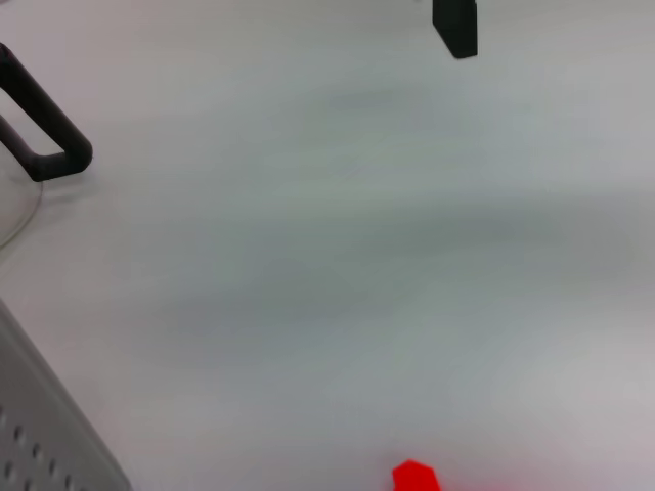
(1) In terms of distance to the camera, which is greater: pixel (386, 38) or pixel (129, 277)?
Solution: Pixel (386, 38).
(2) How far is pixel (402, 291) from me, looking through this camera?
Solution: Approx. 12.0 inches.
(3) I'd like the distance from the camera to pixel (121, 78).
Solution: Approx. 19.6 inches.
(4) How much distance separates the camera from pixel (62, 325)?
Solution: Approx. 12.7 inches.
